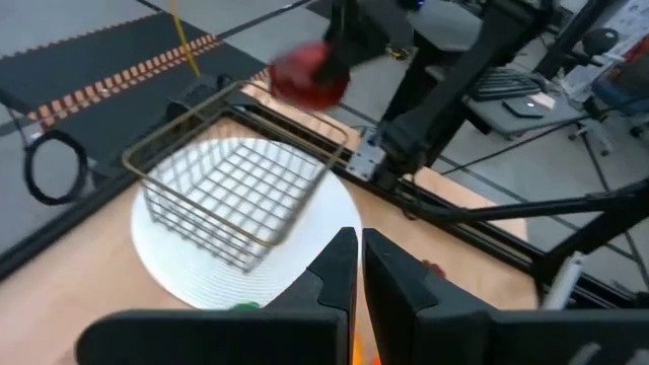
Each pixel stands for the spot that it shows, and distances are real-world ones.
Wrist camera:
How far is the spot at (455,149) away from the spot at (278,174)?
roughly 2.33m

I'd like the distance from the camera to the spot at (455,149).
roughly 2.64m

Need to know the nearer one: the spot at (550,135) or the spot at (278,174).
the spot at (278,174)

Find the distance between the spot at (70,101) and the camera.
roughly 1.69m

